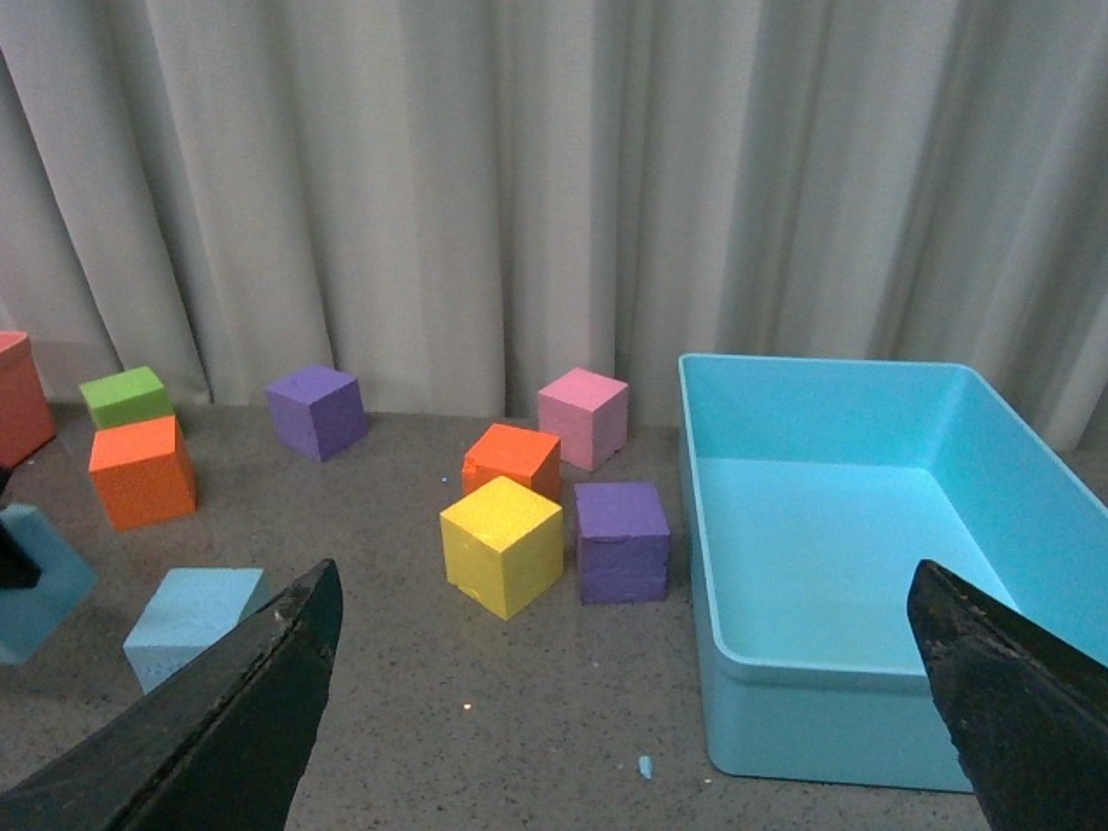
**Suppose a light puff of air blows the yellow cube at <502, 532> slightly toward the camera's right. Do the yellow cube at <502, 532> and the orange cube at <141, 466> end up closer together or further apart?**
further apart

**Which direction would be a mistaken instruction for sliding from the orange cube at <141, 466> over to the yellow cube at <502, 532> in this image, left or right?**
left

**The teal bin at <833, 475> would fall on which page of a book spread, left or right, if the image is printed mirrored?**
left

